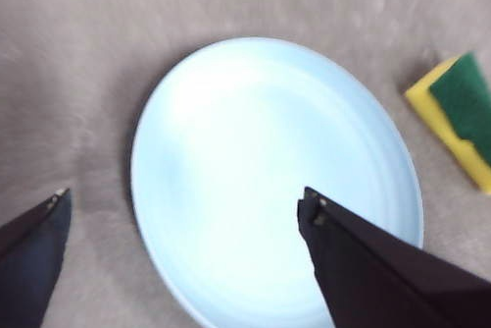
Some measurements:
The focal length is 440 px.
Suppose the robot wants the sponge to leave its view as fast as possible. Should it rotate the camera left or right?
left
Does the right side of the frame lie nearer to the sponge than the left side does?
yes
